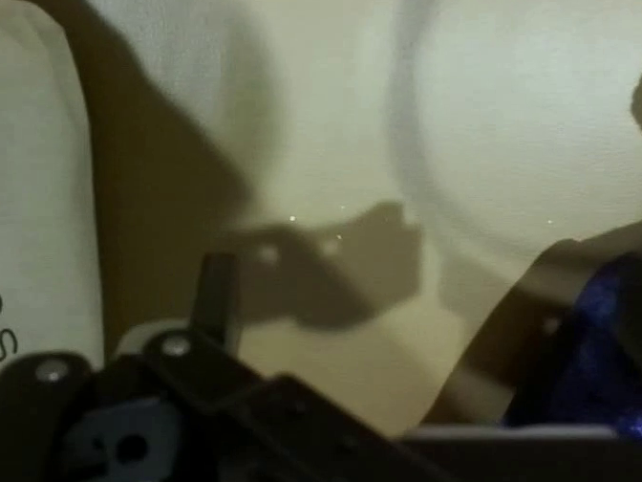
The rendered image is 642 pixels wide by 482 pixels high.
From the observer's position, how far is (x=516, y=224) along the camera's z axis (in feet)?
0.880

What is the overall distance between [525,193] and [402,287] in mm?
59

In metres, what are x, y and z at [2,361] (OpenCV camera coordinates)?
(-0.099, 0.037, 0.217)

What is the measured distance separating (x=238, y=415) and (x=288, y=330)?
0.193 metres

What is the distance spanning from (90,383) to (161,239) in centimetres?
16.4

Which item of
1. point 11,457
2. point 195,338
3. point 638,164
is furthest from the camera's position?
point 638,164

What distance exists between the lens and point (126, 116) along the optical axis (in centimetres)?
25.6

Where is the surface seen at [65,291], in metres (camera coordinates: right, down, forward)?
(-0.086, 0.017, 0.234)

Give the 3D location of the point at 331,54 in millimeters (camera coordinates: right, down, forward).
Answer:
(3, -67, 249)

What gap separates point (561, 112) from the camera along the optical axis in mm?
255

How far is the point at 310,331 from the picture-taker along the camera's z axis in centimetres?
28.4

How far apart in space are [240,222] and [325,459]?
19.0 cm

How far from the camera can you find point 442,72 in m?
0.250

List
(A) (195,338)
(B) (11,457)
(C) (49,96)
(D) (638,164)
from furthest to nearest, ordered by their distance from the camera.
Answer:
(D) (638,164), (C) (49,96), (A) (195,338), (B) (11,457)

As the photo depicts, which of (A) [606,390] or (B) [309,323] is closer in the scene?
(A) [606,390]

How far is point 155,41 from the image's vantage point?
24.9 centimetres

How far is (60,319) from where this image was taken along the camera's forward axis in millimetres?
234

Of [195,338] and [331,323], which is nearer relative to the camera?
[195,338]

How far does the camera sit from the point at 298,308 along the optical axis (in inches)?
11.05

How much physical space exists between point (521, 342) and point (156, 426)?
20.2 cm

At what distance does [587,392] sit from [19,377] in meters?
0.184

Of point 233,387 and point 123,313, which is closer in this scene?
point 233,387

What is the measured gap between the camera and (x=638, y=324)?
6.06 inches
